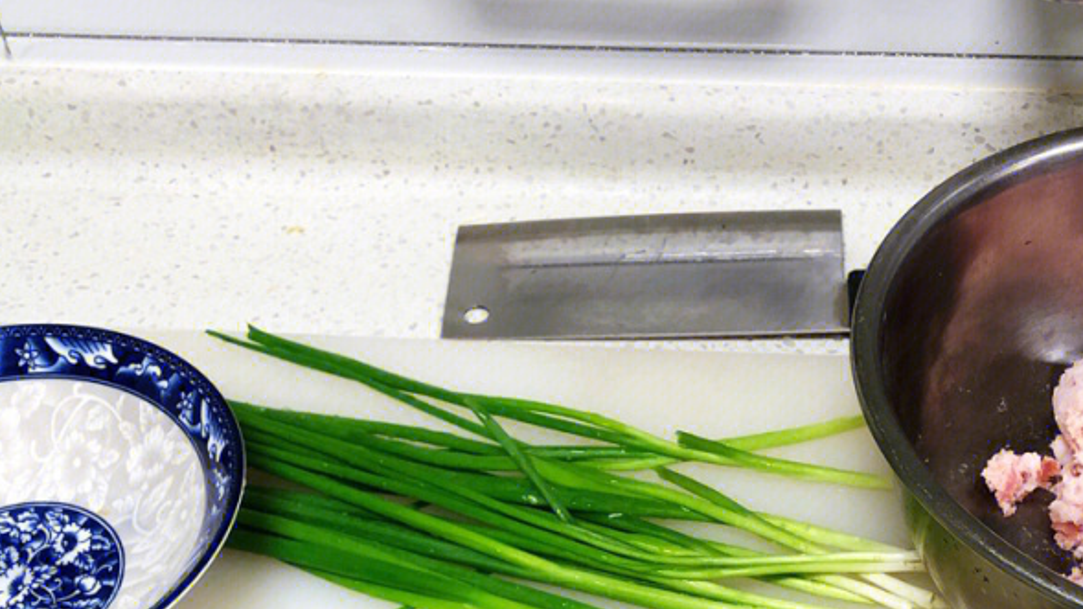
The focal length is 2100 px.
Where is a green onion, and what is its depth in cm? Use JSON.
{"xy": [565, 530], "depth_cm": 64.1}
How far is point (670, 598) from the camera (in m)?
0.64
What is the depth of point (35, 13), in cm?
76.6
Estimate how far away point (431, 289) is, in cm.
75.2
